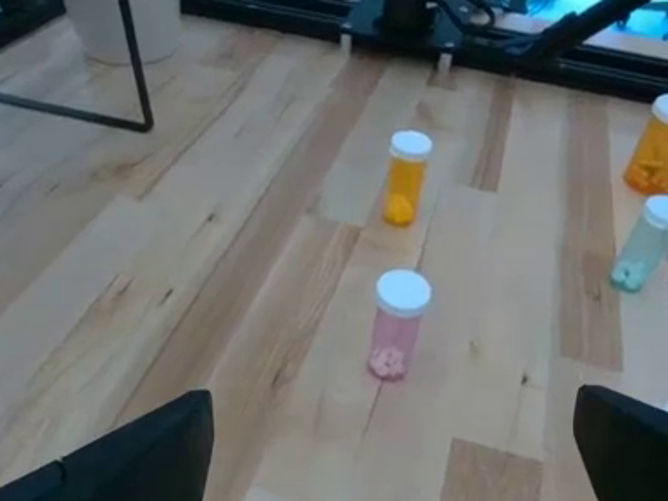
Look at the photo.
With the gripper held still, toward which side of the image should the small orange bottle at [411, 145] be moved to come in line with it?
left
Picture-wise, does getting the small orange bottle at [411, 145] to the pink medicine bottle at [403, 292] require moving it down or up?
down
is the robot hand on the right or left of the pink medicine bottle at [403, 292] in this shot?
left
